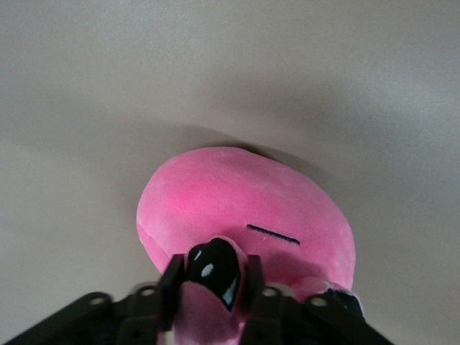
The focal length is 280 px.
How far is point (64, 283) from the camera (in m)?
0.36
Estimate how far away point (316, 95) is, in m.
0.26
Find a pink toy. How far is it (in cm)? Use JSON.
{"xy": [221, 205], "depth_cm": 17.9}
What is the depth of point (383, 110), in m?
0.26
